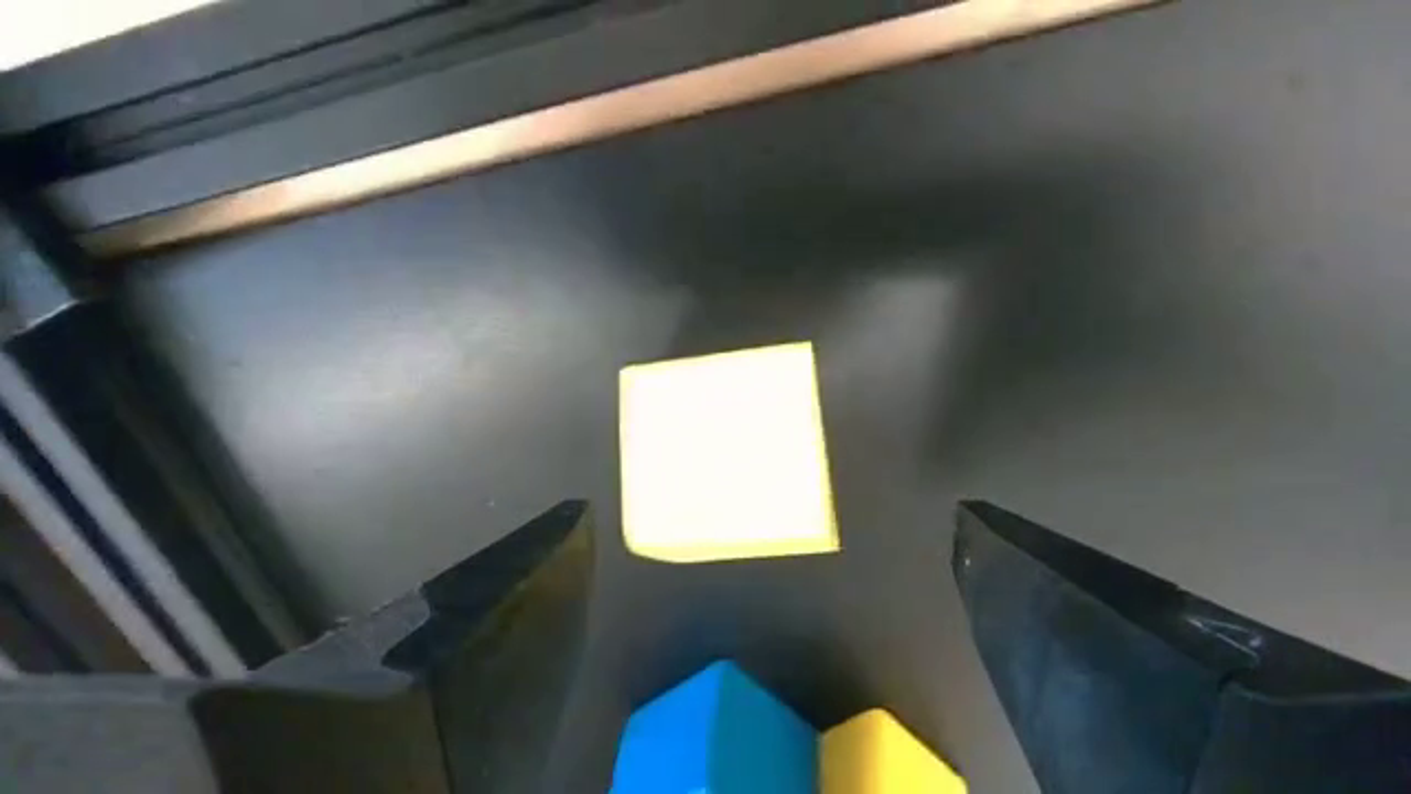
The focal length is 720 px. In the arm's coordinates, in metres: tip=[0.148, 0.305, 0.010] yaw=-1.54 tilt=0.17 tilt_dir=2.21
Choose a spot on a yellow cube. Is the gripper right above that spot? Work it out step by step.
Yellow cube: pixel (728, 451)
Spot straight below the gripper: (781, 496)
Offset right in the image ≈ -0.008 m
Offset up in the image ≈ 0.015 m
Image right, in the arm's axes = (cos(yaw), sin(yaw)) = (cos(-1.54), sin(-1.54)) = (0.031, -1.000)
Image up, in the arm's axes = (-sin(yaw), cos(yaw)) = (1.000, 0.031)
Move = offset right × image right + offset up × image up = -0.008 × (0.031, -1.000) + 0.015 × (1.000, 0.031) = (0.015, 0.008) m
Goal = tip + move = (0.148, 0.305) + (0.015, 0.008) = (0.163, 0.313) m
Distance to move = √(0.015² + 0.008²) = 0.017 m
Lined up (within 0.02 m)? 0.017 < 0.02, so yes
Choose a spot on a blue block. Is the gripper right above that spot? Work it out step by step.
Blue block: pixel (717, 731)
Spot straight below the gripper: (781, 496)
Offset right in the image ≈ -0.009 m
Offset up in the image ≈ -0.044 m
Image right, in the arm's axes = (cos(yaw), sin(yaw)) = (cos(-1.54), sin(-1.54)) = (0.031, -1.000)
Image up, in the arm's axes = (-sin(yaw), cos(yaw)) = (1.000, 0.031)
Move = offset right × image right + offset up × image up = -0.009 × (0.031, -1.000) + (-0.044) × (1.000, 0.031) = (-0.044, 0.008) m
Goal = tip + move = (0.148, 0.305) + (-0.044, 0.008) = (0.104, 0.313) m
Distance to move = √((-0.044)² + 0.008²) = 0.045 m
Lined up (within 0.02 m)? 0.045 ≥ 0.02, so no
